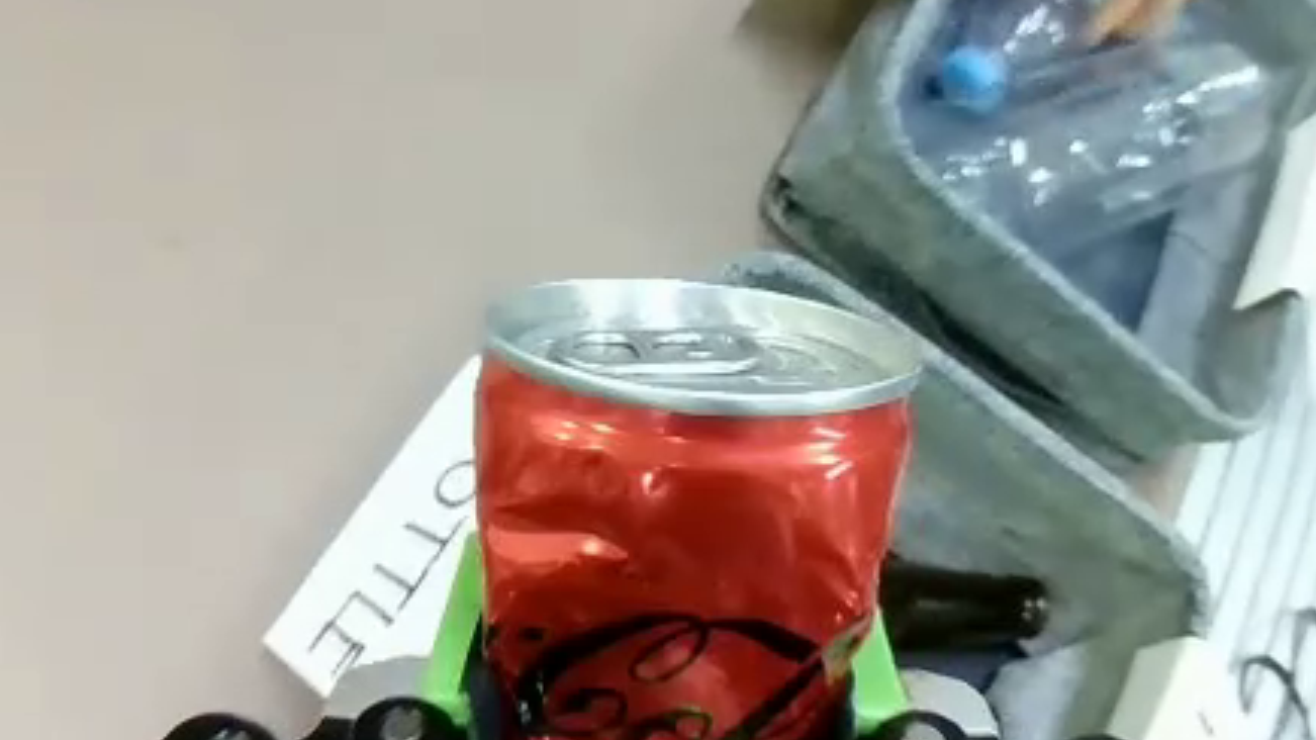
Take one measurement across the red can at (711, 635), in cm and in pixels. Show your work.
Real span ≈ 4.2 cm
Edges: (487, 613), (852, 649)
Apparent span = √((852 - 487)² + (649 - 613)²) = 367 px
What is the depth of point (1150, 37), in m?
0.498
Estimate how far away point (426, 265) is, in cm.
43.7
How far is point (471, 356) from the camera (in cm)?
42.8
